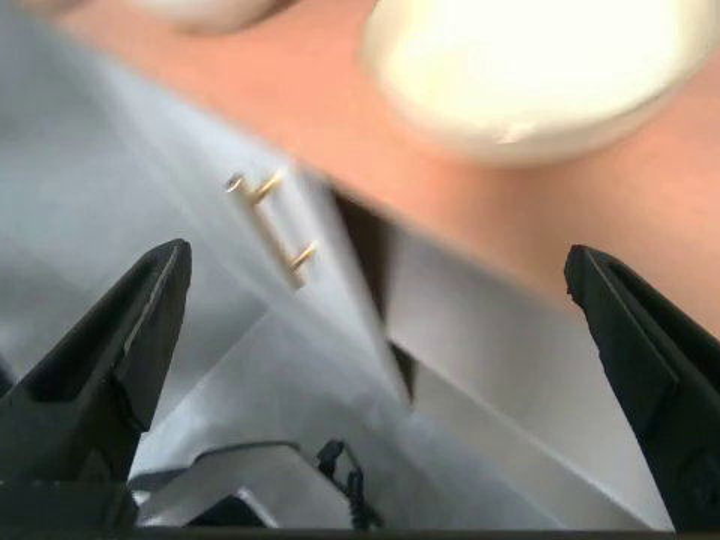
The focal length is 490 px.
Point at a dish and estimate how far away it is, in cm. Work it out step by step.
Position in the image: (545, 68)
Edges: (377, 82), (683, 82)
Span in pixels = 683 - 377 = 306 px
True span ≈ 12.8 cm
Depth = focal length × true span / span in pixels = 490 × 12.8 / 306 = 20.5 cm
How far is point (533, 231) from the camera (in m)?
0.192
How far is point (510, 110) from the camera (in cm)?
21.6
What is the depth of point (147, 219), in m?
0.791
